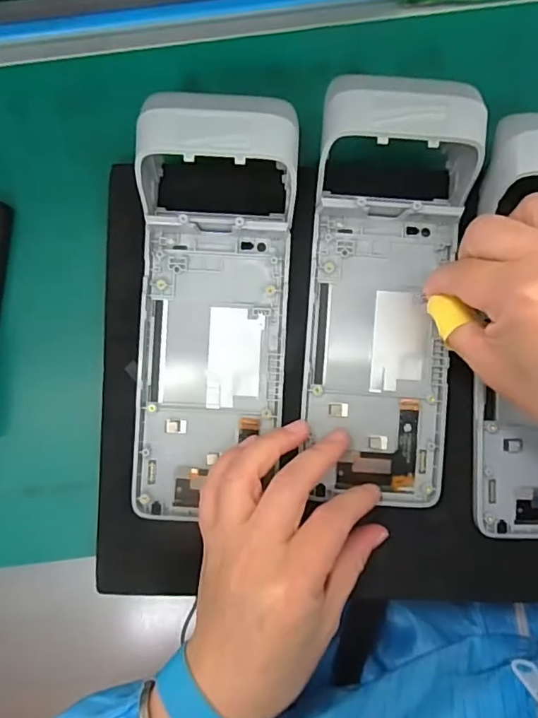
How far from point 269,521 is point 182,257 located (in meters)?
0.150

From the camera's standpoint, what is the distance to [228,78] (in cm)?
31.9

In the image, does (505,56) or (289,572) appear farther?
(505,56)

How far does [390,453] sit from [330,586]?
0.254 ft

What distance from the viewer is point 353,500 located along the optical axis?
0.268m

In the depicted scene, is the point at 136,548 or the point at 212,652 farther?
the point at 136,548

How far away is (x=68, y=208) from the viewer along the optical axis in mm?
316

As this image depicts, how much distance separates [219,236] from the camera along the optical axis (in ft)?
0.974

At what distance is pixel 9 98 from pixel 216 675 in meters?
0.342

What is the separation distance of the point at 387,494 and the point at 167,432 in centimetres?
12.8

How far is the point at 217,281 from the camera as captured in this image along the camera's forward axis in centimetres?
29.4

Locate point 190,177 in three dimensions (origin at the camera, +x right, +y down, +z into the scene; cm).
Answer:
(-4.5, -10.5, 30.3)

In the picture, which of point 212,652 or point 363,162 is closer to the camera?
point 212,652

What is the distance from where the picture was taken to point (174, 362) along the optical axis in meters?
0.295

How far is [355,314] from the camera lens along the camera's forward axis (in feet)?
0.969

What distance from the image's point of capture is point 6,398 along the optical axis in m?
0.314

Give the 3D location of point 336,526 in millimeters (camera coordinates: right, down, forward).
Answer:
(33, 81, 254)

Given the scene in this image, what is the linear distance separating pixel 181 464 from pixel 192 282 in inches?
4.04

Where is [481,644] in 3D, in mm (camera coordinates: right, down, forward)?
(111, 148, 271)

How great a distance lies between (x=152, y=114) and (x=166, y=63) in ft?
0.278

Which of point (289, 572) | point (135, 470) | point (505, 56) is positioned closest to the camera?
point (289, 572)

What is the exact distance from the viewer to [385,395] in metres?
0.293

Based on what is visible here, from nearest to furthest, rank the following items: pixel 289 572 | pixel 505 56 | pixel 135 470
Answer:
pixel 289 572
pixel 135 470
pixel 505 56
